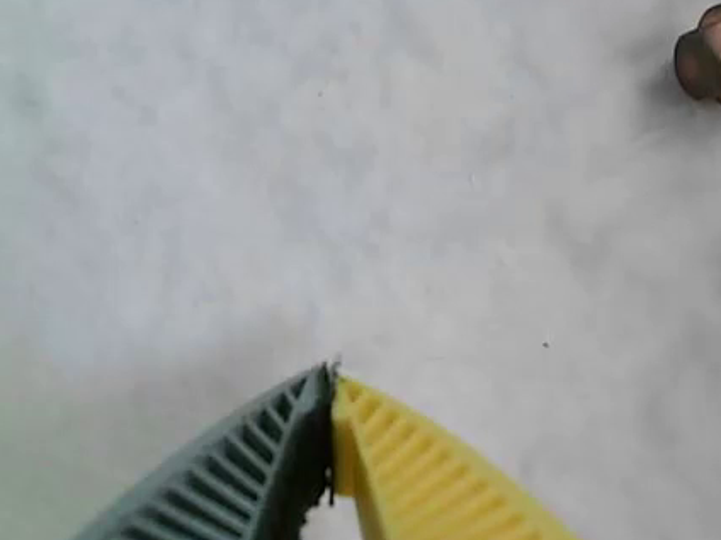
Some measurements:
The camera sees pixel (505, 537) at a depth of 9.1 cm.
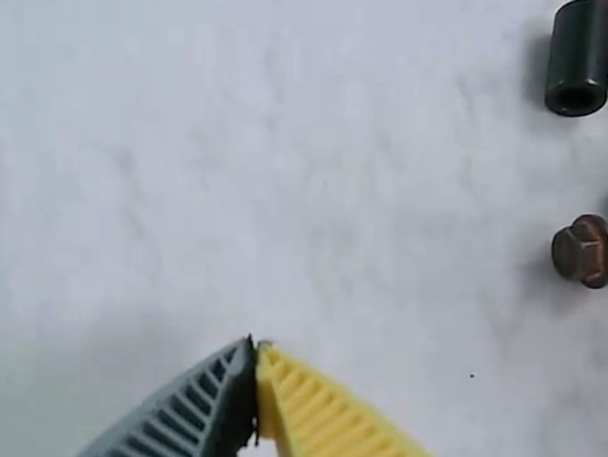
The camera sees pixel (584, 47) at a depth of 19.5 cm.
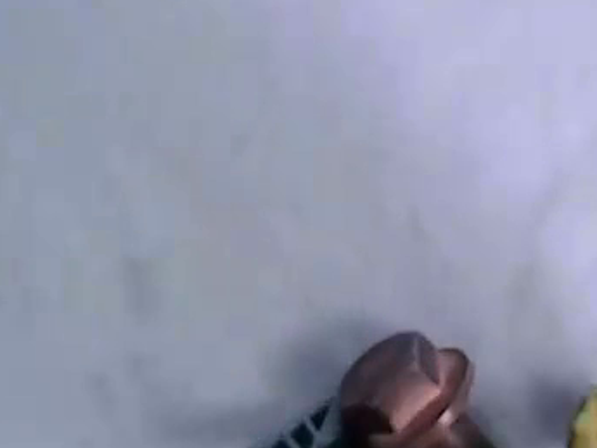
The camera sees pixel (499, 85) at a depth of 12.2 cm.
